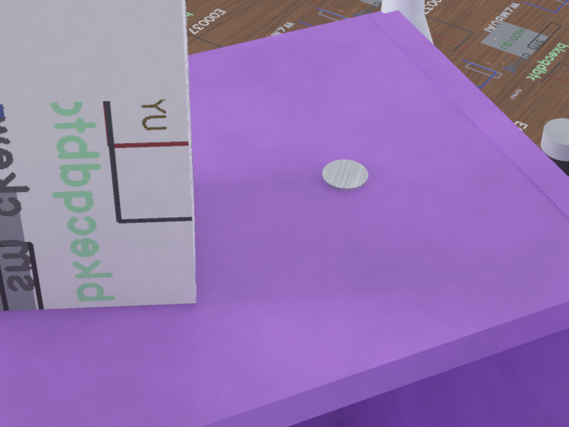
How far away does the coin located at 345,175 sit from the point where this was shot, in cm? 47.9
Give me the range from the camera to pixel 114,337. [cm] 41.1
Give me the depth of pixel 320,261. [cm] 44.2
